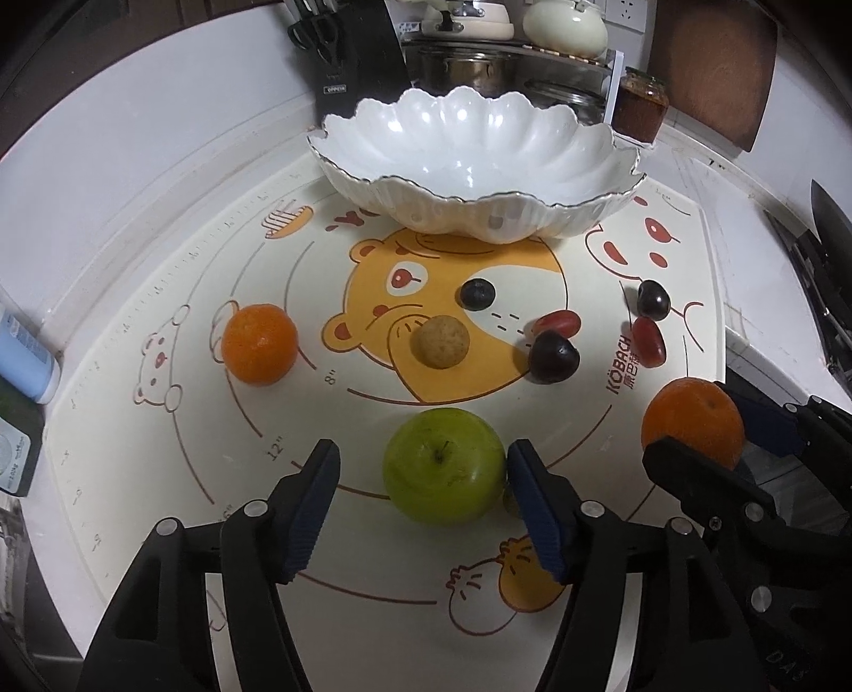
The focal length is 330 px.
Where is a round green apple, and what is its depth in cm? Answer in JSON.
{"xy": [445, 460], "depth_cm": 10.8}
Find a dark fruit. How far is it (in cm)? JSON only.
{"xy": [554, 359], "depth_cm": 15.6}
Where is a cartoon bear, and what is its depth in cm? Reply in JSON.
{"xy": [155, 387], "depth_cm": 17.9}
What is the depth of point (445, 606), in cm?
11.6
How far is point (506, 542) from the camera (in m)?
0.130
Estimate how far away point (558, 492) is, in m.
0.082
